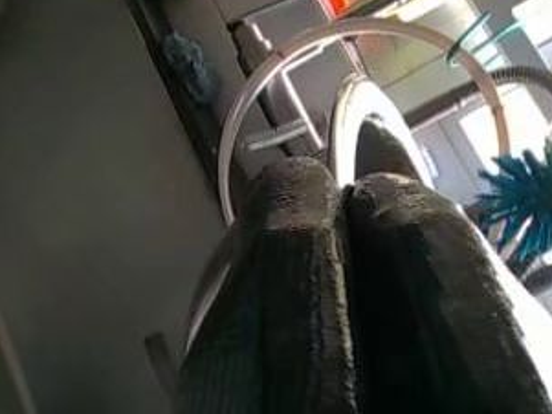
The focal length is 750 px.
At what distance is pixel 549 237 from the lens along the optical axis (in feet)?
1.258

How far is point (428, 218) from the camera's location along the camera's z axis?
72 mm

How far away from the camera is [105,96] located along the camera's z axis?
60.3 centimetres

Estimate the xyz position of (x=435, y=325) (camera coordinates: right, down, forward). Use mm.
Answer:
(14, 10, 65)

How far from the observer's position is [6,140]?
622 millimetres

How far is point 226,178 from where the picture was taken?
1.813 feet

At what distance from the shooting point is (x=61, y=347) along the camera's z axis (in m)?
0.594

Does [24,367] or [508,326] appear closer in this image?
[508,326]

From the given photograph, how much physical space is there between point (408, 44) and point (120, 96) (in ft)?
0.789

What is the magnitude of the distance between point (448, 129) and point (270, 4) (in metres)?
0.184

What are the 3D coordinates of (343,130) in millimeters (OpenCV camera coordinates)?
(11, -13, 121)

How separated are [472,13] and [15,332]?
0.466 m

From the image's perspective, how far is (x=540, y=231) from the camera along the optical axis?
0.384 m

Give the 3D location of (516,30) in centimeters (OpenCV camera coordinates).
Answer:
(19.8, -14.7, 59.9)

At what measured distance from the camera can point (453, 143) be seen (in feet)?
2.026

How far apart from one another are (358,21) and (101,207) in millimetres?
255

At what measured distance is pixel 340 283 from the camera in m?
0.069

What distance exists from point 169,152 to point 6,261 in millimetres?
167

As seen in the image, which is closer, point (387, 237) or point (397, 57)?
point (387, 237)

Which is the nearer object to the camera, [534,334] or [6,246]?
[534,334]

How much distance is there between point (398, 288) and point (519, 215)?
1.112 ft
